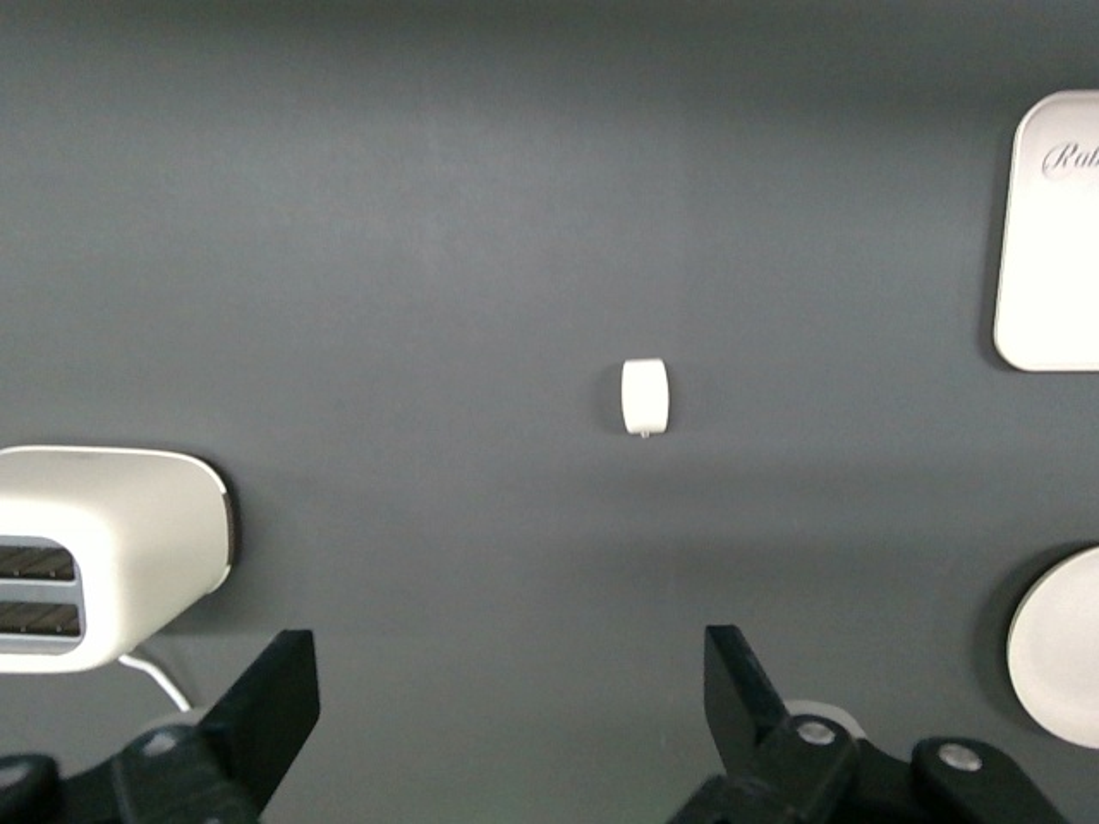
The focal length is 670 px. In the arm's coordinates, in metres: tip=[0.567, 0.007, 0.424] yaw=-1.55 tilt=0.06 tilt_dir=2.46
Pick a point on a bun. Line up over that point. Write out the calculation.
Bun: pixel (643, 399)
Going straight down, the gripper lands at: (563, 423)
Gap right in the image ≈ 0.068 m
Gap up in the image ≈ 0.024 m
Image right, in the arm's axes = (cos(yaw), sin(yaw)) = (cos(-1.55), sin(-1.55)) = (0.021, -1.000)
Image up, in the arm's axes = (-sin(yaw), cos(yaw)) = (1.000, 0.021)
Move = gap right × image right + gap up × image up = 0.068 × (0.021, -1.000) + 0.024 × (1.000, 0.021) = (0.025, -0.067) m
Target = tip + move = (0.567, 0.007) + (0.025, -0.067) = (0.592, -0.060) m
Distance to move = √(0.025² + (-0.067)²) = 0.072 m
Already lined up (within 0.02 m)? 0.072 ≥ 0.02, so no
